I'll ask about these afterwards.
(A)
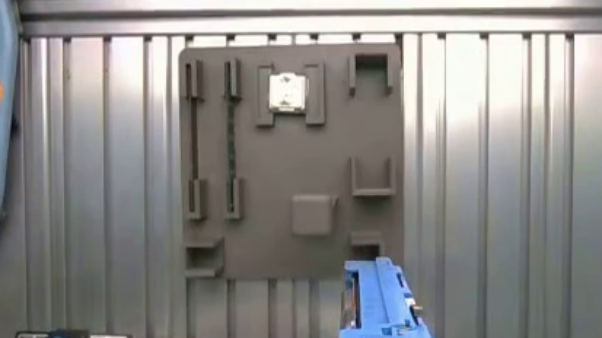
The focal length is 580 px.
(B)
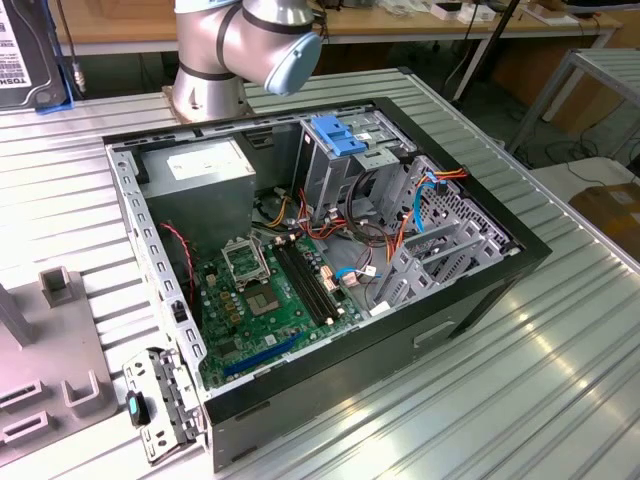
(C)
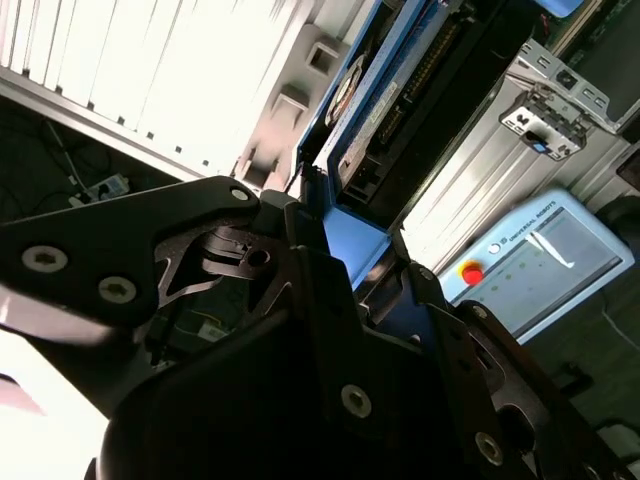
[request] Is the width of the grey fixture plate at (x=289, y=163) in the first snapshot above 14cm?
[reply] Yes
